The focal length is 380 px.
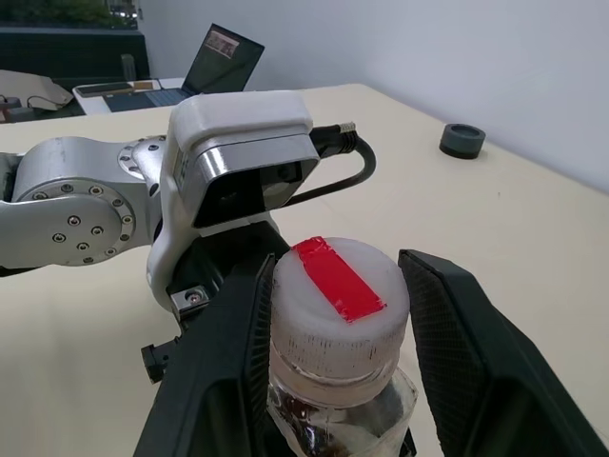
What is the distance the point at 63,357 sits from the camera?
0.879 ft

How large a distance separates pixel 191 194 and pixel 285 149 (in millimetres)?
36

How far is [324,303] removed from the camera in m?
0.09

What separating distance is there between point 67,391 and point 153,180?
0.16 m

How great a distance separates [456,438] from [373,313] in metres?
0.03

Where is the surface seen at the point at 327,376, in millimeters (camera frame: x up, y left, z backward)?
(-39, -7, -98)

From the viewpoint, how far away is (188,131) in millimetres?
117

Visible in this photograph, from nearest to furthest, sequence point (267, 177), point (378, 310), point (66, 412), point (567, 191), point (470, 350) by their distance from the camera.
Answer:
point (470, 350) → point (378, 310) → point (267, 177) → point (66, 412) → point (567, 191)

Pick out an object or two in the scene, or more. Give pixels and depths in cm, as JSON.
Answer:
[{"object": "white cap", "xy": [306, 322], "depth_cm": 8.8}]

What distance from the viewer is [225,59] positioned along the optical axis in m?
1.08

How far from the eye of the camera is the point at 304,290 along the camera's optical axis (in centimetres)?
9.1

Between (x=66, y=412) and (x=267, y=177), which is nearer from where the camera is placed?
(x=267, y=177)

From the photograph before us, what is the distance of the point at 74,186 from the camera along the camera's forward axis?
0.19 m

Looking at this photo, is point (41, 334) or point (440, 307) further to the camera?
point (41, 334)

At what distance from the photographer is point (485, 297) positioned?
2.79 inches

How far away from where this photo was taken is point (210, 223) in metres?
0.15

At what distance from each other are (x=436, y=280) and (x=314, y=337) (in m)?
0.03

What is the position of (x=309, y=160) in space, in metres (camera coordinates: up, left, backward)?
(0.024, -0.003, -0.132)
